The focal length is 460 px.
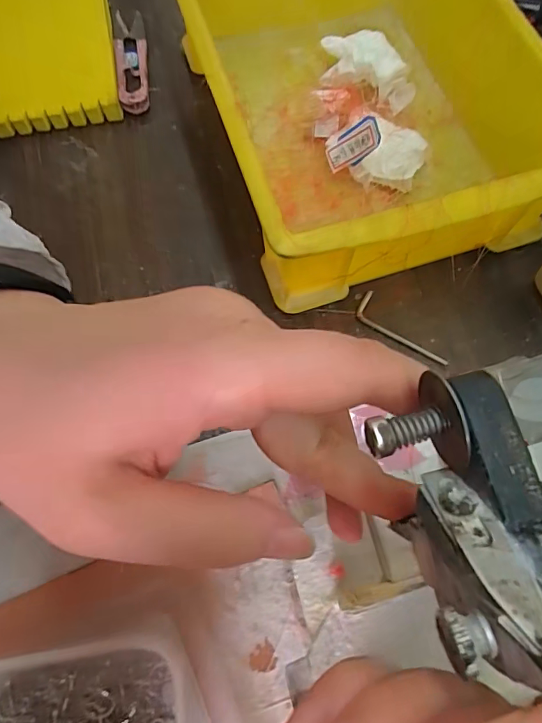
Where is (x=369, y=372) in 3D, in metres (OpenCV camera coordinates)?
(0.026, 0.003, 0.118)

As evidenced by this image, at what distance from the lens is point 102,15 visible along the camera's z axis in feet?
1.056

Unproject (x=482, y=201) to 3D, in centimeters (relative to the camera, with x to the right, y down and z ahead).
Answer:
(9.4, -7.1, 19.5)

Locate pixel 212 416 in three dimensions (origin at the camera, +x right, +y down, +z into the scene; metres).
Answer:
(-0.014, 0.013, 0.117)

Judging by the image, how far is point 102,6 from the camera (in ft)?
1.048

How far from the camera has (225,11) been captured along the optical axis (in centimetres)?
31.4

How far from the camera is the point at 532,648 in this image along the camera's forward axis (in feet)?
0.252

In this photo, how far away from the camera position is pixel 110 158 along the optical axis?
0.306 meters

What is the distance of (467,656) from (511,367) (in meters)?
0.197

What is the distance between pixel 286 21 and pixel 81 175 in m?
0.186

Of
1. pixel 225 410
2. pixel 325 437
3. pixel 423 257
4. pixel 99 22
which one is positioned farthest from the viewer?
pixel 99 22

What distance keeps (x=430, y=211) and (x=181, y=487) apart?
0.152 m

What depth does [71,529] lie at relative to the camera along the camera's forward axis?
12.1 centimetres

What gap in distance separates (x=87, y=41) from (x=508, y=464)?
1.341ft

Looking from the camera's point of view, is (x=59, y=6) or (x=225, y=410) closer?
(x=225, y=410)

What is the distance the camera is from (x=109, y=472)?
122 millimetres

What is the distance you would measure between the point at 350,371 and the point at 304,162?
215 millimetres

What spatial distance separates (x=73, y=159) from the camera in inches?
11.99

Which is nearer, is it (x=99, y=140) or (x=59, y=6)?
(x=99, y=140)

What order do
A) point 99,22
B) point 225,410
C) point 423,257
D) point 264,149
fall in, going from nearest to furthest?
point 225,410, point 423,257, point 264,149, point 99,22

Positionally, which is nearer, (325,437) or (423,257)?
(325,437)

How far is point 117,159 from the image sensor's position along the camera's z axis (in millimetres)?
306

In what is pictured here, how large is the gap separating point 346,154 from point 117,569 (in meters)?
0.254
